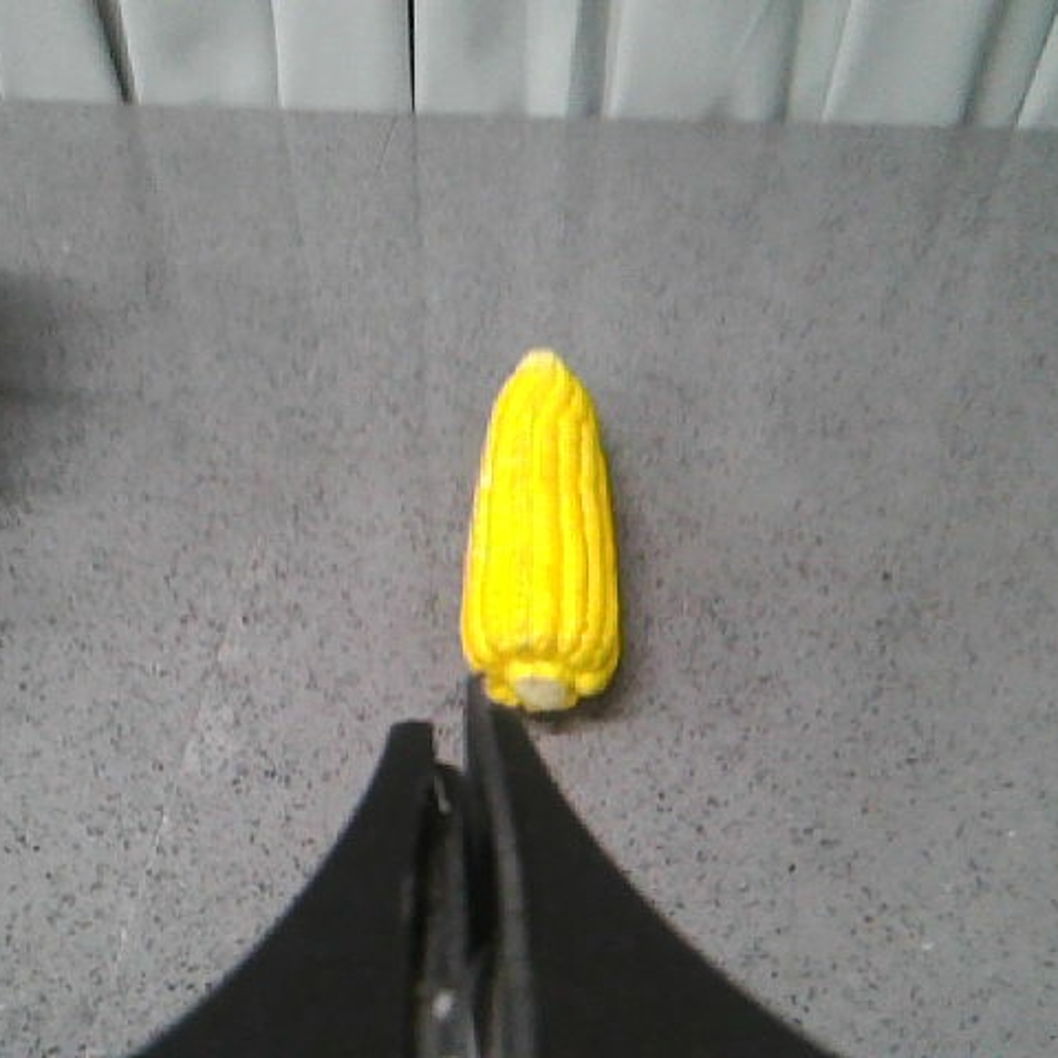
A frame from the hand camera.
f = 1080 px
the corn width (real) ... 0.048 meters.
